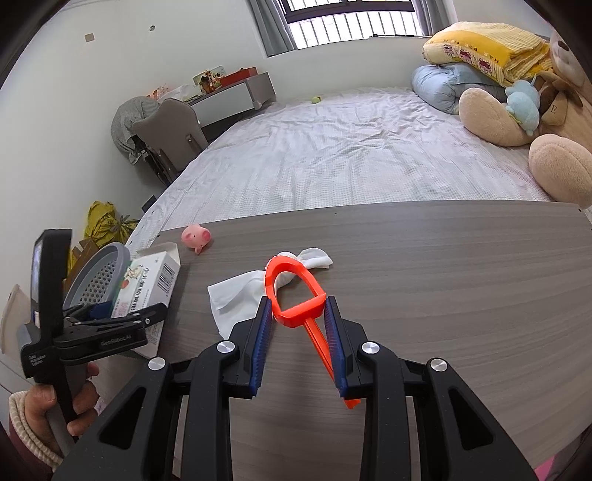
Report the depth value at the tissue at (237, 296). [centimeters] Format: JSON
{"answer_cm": 20.9}
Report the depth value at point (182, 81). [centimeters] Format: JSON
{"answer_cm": 131.0}
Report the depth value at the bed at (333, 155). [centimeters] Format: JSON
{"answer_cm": 58.5}
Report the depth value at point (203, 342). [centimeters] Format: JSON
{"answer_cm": 20.2}
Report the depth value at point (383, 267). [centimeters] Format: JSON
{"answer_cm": 20.3}
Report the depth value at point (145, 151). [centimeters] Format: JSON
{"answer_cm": 119.9}
